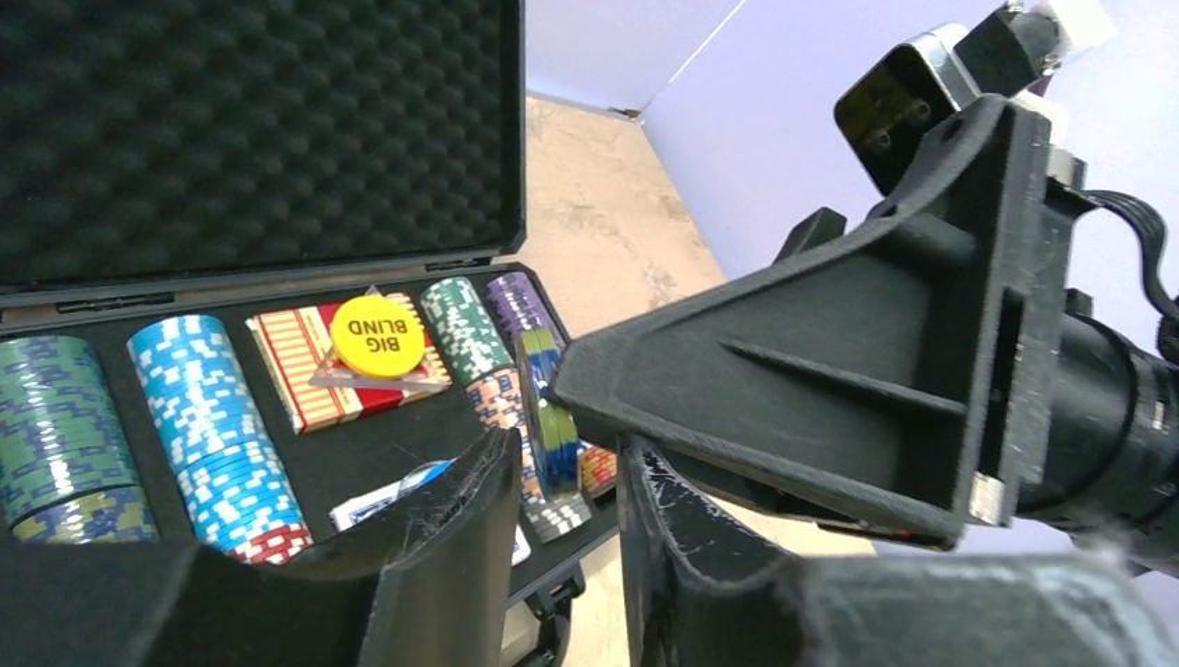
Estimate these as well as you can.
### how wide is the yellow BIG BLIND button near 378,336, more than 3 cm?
yes

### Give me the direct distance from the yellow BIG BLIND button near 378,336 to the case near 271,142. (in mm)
roughly 126 mm

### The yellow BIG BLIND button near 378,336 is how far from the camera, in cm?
roughly 32.1 cm

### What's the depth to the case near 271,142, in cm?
roughly 33.0 cm

